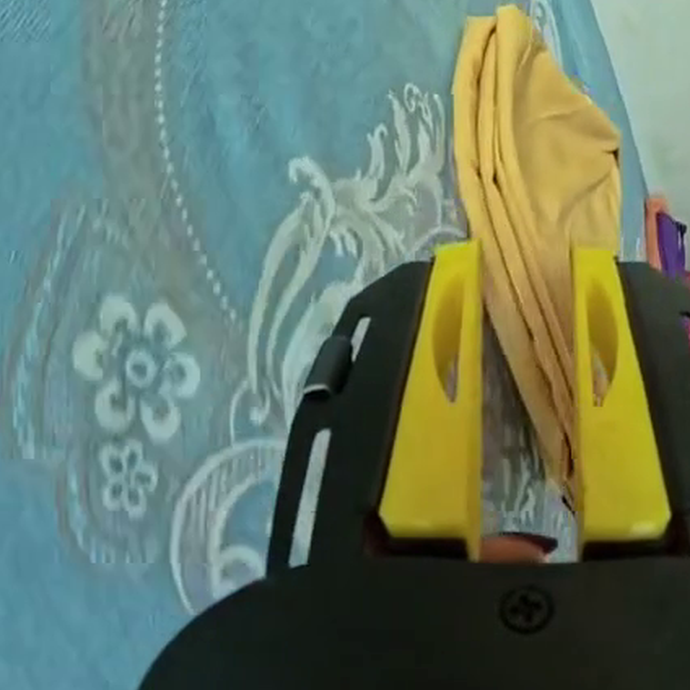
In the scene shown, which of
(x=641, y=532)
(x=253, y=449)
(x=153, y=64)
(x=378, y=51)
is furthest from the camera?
(x=378, y=51)

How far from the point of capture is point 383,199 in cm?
23.6

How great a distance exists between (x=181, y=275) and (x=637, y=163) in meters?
1.232

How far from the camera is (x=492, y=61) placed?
27.6cm

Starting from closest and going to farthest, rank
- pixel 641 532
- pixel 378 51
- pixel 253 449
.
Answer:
pixel 641 532 < pixel 253 449 < pixel 378 51

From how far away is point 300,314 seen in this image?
196mm

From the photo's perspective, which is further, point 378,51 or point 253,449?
point 378,51

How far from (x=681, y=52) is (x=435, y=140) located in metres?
0.925

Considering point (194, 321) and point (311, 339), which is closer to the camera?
point (194, 321)

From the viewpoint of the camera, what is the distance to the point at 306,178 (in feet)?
0.643

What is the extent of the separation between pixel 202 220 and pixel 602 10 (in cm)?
99.0

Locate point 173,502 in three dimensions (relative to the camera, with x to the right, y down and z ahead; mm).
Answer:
(-60, 52, 151)

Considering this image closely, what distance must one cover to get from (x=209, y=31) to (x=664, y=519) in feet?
0.667

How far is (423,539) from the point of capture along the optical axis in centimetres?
6.8

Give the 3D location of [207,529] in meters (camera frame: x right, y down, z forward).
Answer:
(-0.052, 0.064, 0.159)

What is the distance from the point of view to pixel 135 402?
144mm

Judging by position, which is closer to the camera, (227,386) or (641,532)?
(641,532)

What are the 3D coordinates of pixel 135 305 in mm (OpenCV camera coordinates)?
(-68, -10, 144)

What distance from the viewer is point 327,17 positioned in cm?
19.7

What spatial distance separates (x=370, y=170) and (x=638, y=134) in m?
1.151

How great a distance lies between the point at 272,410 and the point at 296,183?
3.69 inches

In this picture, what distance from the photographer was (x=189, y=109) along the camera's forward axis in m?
0.152

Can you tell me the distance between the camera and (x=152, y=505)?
0.145 meters
